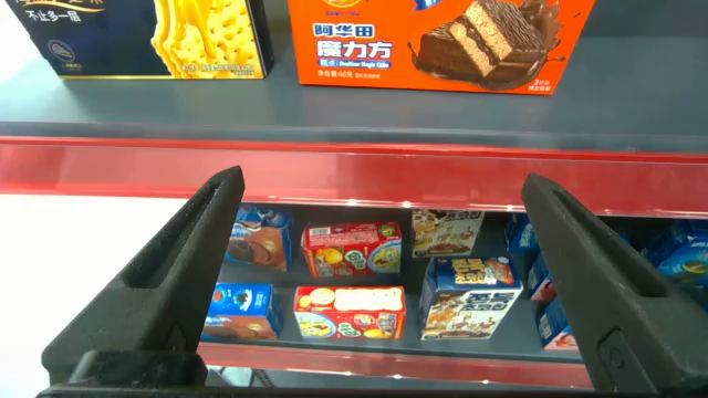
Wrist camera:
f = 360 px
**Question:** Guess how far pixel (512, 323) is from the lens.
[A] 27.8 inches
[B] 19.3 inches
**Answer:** [B]

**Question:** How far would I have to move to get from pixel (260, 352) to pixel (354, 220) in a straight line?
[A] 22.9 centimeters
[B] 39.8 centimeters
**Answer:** [A]

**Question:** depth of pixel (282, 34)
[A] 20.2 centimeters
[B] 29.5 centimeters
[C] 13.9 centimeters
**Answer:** [B]

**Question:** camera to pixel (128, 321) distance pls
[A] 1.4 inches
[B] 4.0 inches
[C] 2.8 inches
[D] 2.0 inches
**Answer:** [C]

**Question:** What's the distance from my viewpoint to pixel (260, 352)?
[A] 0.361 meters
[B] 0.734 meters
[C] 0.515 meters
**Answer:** [C]

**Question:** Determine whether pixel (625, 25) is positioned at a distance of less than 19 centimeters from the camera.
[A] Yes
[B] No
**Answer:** [B]

